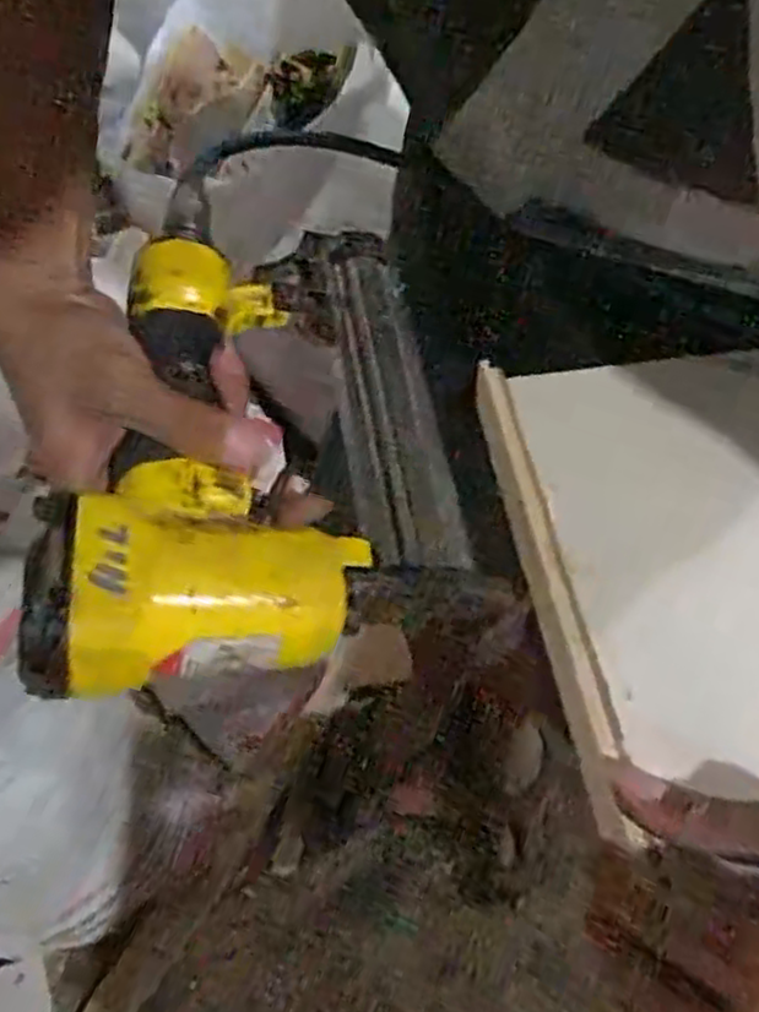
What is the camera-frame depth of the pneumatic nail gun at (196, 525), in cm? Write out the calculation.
Edges: (21, 596), (510, 596)
True size across the line of sight ≈ 20.0 cm
Size in the image = 510 - 21 = 489 px
Focal length ≈ 840 px
Distance = focal length × true size / size in the image = 840 × 20.0 / 489 = 34.4 cm
